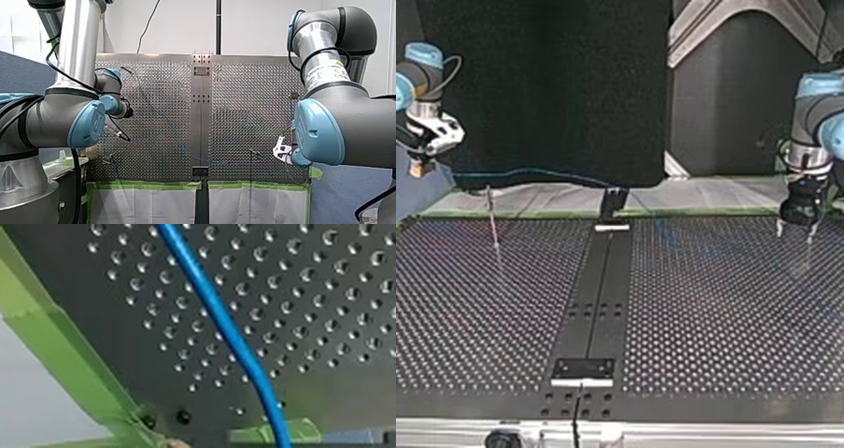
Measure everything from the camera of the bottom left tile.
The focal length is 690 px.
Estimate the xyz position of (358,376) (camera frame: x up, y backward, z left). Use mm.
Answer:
(-25, -422, -100)

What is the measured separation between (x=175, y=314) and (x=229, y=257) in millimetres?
56

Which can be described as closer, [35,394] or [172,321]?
[172,321]

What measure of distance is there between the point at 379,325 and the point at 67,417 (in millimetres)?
242

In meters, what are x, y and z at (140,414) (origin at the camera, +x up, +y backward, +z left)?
(-0.056, -0.493, 0.040)

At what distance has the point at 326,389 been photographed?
43.7 centimetres

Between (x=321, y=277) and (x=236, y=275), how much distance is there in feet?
0.156

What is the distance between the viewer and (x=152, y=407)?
1.596 ft

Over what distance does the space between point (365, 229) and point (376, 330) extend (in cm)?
6.8

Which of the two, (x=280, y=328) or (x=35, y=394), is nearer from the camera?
(x=280, y=328)

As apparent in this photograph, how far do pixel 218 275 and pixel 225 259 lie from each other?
11 mm

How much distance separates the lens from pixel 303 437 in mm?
466

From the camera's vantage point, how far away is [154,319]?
426 millimetres

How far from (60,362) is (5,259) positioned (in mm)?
84

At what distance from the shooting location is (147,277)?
0.403 meters

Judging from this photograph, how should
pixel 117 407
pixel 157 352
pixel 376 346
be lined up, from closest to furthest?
1. pixel 376 346
2. pixel 157 352
3. pixel 117 407

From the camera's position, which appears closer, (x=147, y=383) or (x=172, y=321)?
(x=172, y=321)

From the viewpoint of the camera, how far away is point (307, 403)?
45.0cm

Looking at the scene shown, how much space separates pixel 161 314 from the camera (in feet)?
1.383

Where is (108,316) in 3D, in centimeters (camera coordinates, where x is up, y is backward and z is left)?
(1.2, -43.4, 5.4)

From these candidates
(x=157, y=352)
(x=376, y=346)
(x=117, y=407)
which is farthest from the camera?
(x=117, y=407)

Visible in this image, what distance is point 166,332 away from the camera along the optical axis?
0.434 metres

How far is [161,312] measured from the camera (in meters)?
0.421
